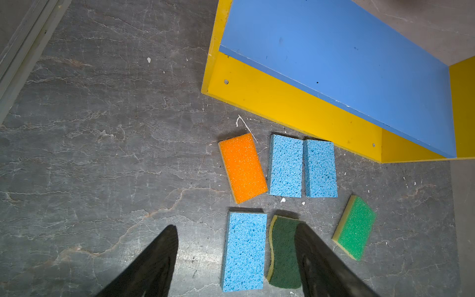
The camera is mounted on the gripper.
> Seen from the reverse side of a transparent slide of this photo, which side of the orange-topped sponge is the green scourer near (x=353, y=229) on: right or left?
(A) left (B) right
A
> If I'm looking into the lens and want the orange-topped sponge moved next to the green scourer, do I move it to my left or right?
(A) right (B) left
B
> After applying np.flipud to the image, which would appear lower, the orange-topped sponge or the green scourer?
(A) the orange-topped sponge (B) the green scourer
A
